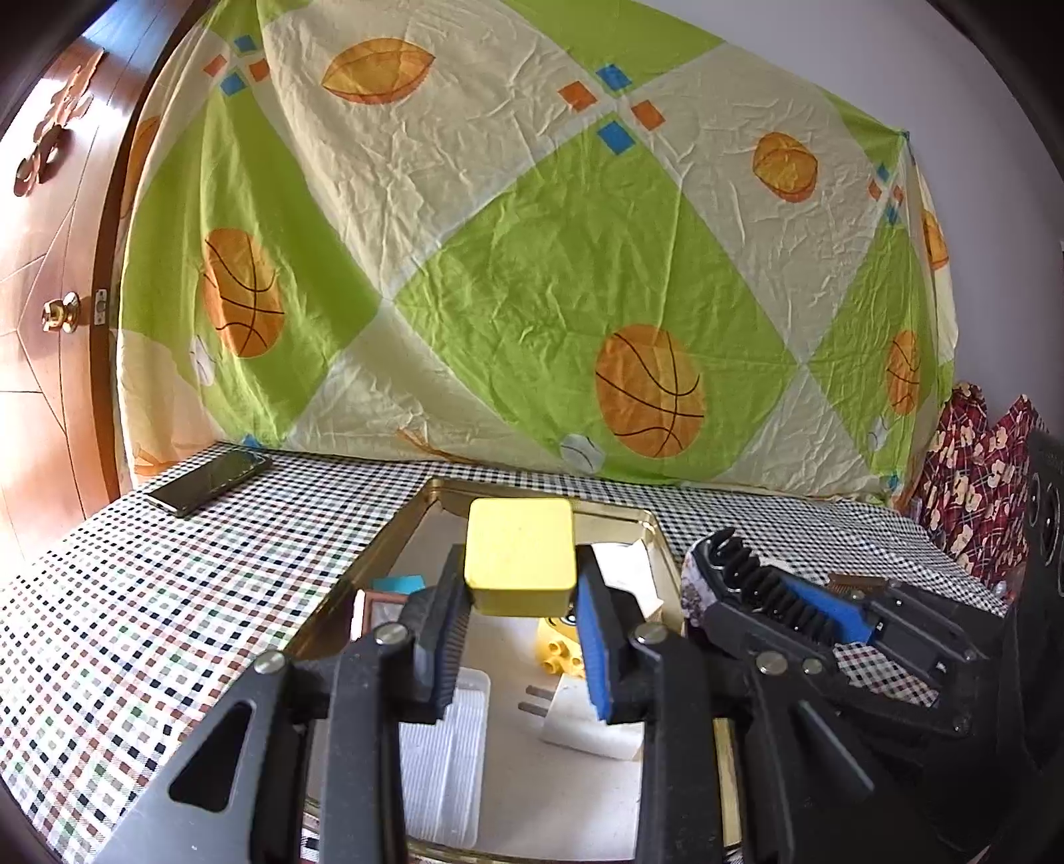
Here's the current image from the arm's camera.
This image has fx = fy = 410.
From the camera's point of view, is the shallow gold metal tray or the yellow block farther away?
I think the shallow gold metal tray.

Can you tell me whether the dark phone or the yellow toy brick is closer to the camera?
Should be the yellow toy brick.

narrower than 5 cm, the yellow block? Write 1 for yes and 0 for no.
1

